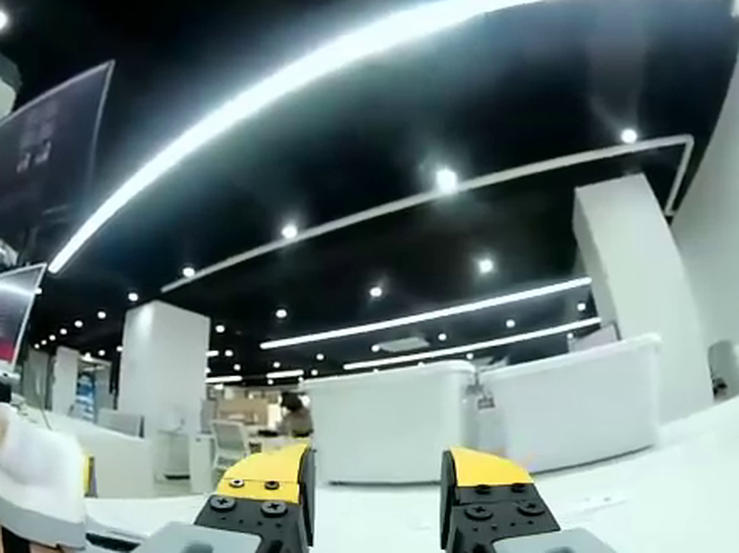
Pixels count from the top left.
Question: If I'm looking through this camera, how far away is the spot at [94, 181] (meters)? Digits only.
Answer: 2.57

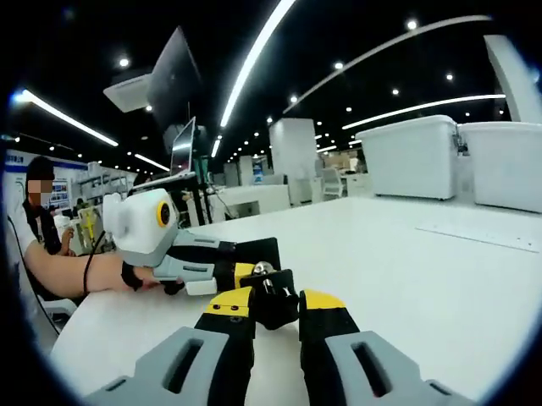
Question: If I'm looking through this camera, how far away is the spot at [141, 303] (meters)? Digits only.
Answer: 0.15

